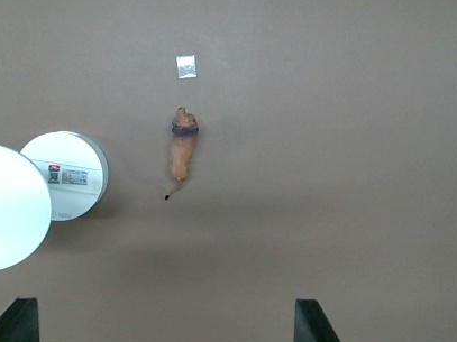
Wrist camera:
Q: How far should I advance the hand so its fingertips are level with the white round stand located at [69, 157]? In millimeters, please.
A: 406 mm
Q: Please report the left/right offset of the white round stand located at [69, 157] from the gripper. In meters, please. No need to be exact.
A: left: 0.16 m
